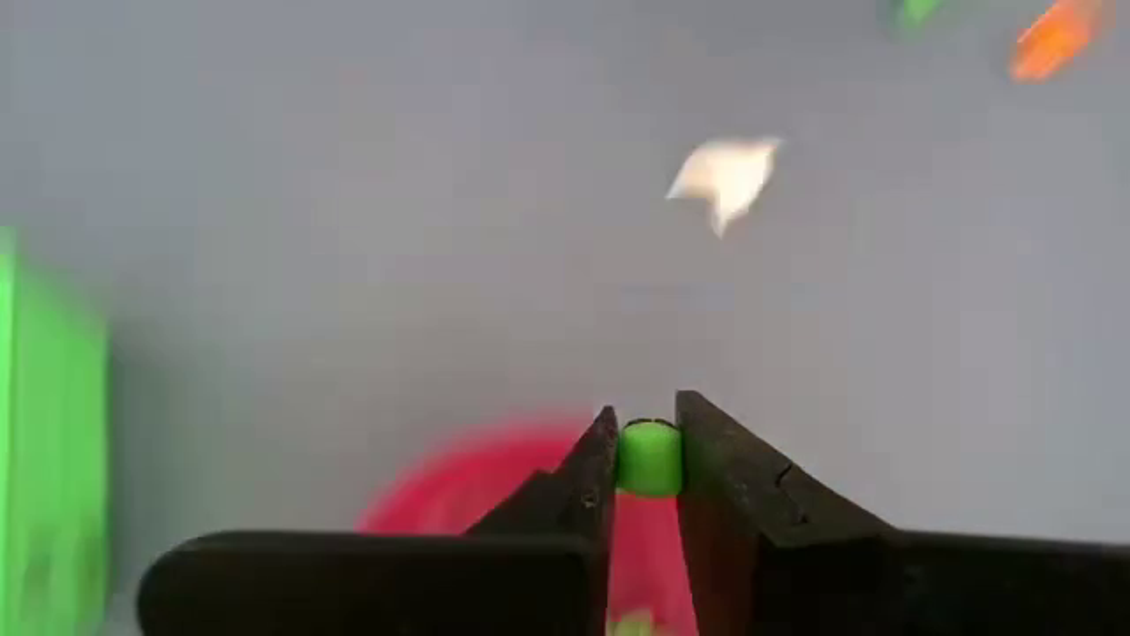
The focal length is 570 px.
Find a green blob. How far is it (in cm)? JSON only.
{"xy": [648, 451], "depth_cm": 9.1}
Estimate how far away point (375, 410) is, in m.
0.195
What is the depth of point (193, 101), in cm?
20.7
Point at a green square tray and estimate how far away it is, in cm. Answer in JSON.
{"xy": [53, 334], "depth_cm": 15.2}
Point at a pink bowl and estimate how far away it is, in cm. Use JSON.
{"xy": [465, 479], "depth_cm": 18.1}
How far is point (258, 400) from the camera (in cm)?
19.0
